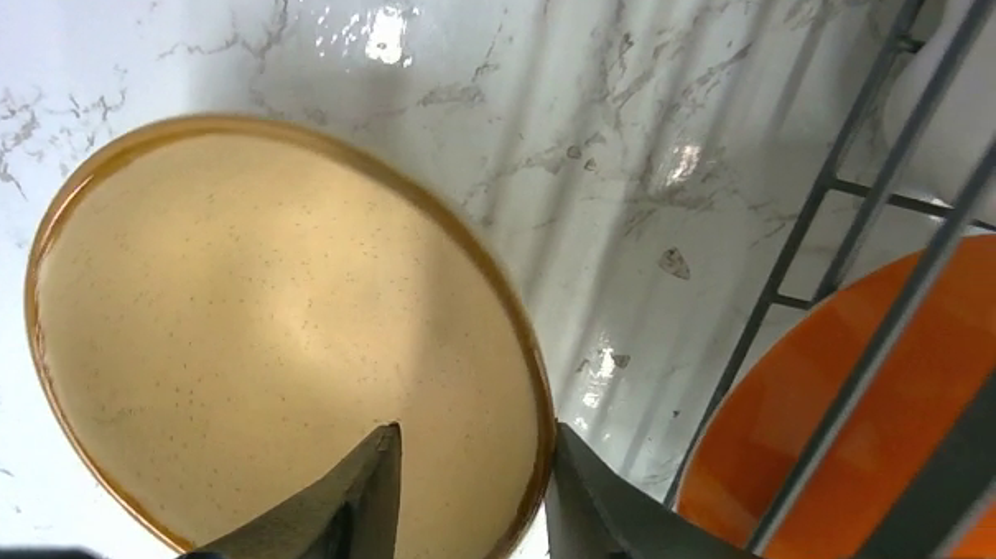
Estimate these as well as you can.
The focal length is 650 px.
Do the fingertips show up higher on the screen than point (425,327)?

no

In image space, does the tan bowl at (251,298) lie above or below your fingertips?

above

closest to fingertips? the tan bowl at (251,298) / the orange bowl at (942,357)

tan bowl

